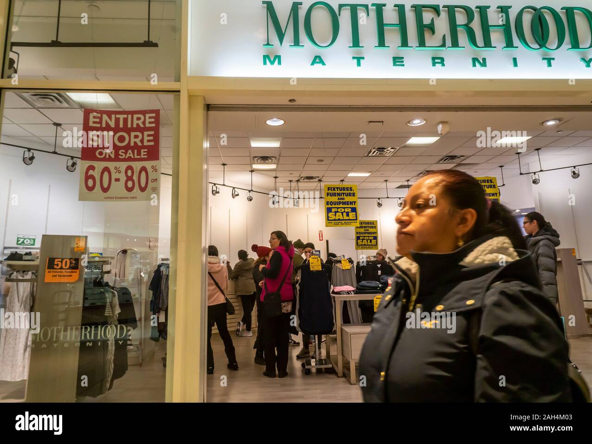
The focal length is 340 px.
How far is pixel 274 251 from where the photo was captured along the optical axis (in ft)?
13.1

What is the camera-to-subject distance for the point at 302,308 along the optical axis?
4082 mm

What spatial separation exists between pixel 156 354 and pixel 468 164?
8.20 meters

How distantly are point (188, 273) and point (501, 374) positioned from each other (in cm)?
195

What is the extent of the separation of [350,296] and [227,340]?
1649 millimetres

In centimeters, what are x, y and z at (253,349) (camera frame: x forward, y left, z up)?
(540, 67, -204)

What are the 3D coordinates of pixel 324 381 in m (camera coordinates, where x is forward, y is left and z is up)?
(3.78, -0.31, -1.78)

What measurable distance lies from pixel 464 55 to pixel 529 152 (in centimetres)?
609

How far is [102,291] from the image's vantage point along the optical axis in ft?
8.75

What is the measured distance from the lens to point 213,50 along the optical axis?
8.71 feet

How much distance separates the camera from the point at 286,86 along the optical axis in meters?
2.58

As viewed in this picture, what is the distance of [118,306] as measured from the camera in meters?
2.61

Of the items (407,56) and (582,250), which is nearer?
(407,56)

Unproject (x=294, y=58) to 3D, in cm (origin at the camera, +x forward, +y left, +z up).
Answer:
(269, 1, 129)

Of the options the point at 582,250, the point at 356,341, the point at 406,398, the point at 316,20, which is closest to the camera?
the point at 406,398

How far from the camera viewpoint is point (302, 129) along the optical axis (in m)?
3.41

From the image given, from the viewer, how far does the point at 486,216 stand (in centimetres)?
151

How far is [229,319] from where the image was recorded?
6.81 metres

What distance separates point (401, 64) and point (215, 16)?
1.54 metres

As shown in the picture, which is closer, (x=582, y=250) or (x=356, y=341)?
(x=356, y=341)

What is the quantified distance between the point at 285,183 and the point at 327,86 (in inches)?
294
